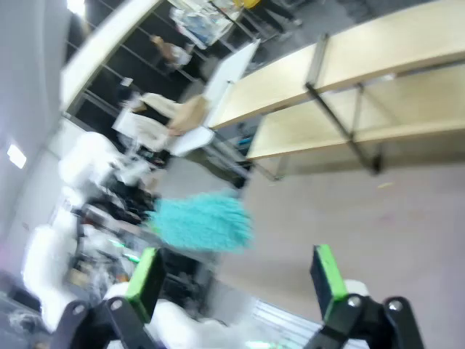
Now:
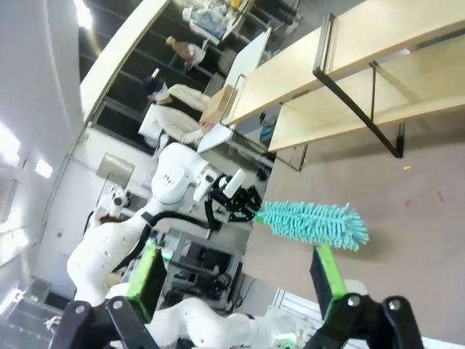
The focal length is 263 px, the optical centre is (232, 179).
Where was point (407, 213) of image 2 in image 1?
[380, 228]
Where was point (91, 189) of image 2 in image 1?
[61, 184]
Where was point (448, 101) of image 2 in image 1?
[429, 125]
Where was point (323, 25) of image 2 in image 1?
[318, 42]
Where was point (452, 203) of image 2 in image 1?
[424, 221]
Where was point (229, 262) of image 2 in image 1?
[197, 269]
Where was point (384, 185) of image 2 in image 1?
[359, 201]
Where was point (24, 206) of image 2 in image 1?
out of view
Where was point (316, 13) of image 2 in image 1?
[304, 32]
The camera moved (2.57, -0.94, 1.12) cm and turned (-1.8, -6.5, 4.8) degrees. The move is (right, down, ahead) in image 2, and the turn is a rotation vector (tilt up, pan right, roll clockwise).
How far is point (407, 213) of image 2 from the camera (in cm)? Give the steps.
Same point in image 1: (380, 228)
Lens distortion: too large to triangulate
Estimated depth ≈ 52.8 cm
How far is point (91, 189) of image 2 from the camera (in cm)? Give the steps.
Same point in image 1: (61, 184)
Lens distortion: too large to triangulate
Estimated depth ≈ 488.9 cm
